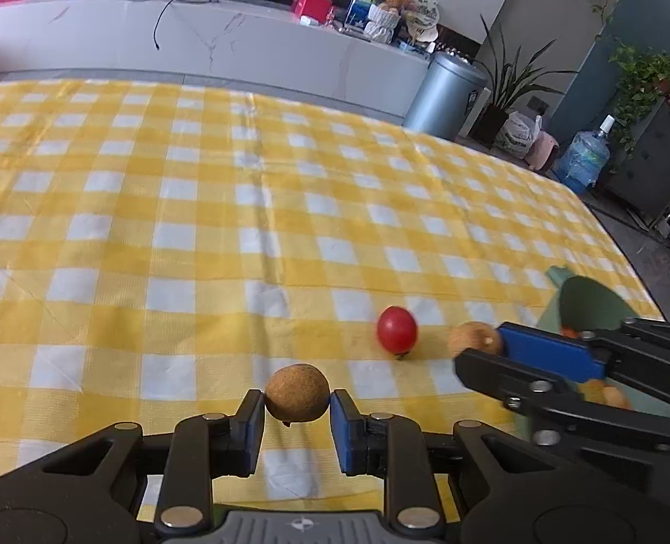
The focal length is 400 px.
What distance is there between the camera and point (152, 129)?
14.01 inches

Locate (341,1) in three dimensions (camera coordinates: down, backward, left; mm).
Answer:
(-1289, -1609, -60)

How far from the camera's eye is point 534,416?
0.121 m

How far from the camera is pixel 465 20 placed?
5.672 ft

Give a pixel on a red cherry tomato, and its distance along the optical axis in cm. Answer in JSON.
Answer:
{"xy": [397, 328], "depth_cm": 25.7}

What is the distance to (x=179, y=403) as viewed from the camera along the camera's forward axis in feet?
0.628

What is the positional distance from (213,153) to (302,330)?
0.205 m

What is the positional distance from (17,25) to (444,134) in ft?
6.153

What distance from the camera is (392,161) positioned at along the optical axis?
0.475 metres

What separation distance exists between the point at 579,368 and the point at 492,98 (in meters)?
2.218

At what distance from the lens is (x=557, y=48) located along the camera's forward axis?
189.6 cm

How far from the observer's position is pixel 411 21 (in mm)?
1638

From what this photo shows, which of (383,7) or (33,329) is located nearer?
(33,329)

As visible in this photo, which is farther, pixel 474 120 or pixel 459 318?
pixel 474 120

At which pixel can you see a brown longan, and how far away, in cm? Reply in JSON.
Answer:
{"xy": [296, 393], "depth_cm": 14.5}

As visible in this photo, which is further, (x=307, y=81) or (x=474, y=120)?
(x=474, y=120)

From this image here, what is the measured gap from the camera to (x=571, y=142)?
2229mm

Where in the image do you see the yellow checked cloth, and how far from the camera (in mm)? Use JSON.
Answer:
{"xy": [137, 213], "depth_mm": 273}

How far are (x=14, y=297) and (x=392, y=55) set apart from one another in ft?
5.788

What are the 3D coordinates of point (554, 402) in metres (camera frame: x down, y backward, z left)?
(0.042, -0.117, -0.075)

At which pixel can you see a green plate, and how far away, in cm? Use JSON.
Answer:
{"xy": [592, 305], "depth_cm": 30.3}
